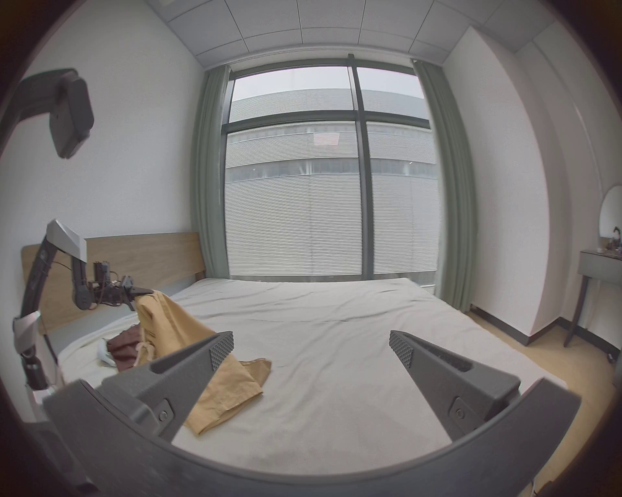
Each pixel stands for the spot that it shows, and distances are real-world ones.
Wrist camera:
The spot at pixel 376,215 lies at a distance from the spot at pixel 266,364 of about 140 cm.
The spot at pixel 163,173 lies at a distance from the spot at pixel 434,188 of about 251 cm.
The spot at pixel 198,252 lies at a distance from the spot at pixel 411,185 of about 216 cm.
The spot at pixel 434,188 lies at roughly 136 cm from the camera.
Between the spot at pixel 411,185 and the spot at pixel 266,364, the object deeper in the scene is the spot at pixel 411,185.
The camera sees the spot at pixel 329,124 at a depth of 150 cm.
